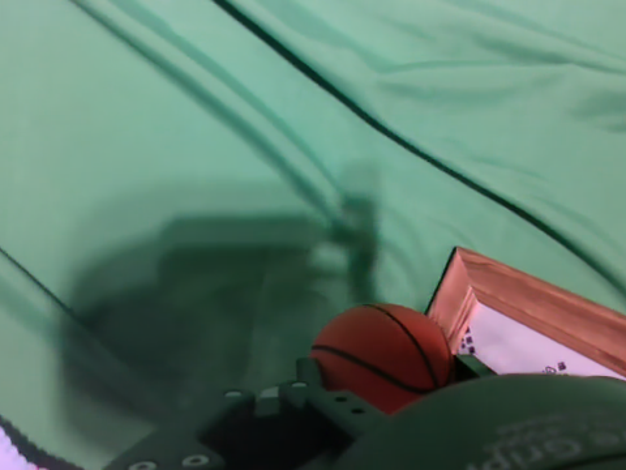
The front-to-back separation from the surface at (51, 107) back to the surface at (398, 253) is 7.0 cm.
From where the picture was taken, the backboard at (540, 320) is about 37.1 cm away.
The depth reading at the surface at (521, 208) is 42.4 cm.
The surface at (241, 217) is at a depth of 38.9 cm.
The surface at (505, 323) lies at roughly 39.3 cm from the camera.
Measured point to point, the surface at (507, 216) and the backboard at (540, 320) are 9.3 cm apart.
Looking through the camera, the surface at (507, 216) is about 43.6 cm away.
